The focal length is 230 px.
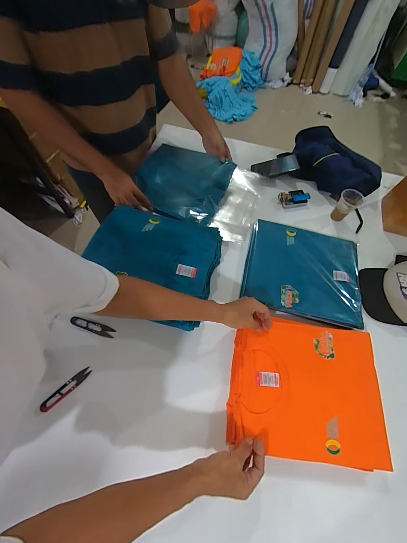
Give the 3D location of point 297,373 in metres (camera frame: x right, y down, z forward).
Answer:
(0.224, 0.244, 0.537)

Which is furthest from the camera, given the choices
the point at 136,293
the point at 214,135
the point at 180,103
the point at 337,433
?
the point at 180,103

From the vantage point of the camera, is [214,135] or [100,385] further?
[214,135]

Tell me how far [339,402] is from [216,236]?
0.489 m

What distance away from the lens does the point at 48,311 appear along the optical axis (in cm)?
33.1

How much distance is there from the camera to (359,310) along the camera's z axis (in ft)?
2.023

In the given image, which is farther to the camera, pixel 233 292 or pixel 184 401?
pixel 233 292

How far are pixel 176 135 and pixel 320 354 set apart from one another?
93.9 cm

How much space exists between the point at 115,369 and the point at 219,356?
255 millimetres

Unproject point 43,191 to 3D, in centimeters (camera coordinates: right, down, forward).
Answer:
(-114.3, -56.9, 163.0)

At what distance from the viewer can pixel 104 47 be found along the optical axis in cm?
56.1

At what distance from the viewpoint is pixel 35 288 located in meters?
0.289

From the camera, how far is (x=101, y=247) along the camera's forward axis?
0.554 metres

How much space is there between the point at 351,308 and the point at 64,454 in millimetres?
754

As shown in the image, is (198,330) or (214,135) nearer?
(198,330)

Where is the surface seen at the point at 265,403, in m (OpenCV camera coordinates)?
(0.137, 0.294, 0.502)

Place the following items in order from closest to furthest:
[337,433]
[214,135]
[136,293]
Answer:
1. [136,293]
2. [337,433]
3. [214,135]

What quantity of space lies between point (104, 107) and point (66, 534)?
2.915 feet

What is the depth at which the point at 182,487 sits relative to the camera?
14.46 inches

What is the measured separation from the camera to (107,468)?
1.497ft

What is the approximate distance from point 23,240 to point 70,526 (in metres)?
0.391

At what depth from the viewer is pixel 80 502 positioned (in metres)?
0.336

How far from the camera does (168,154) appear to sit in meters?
0.838
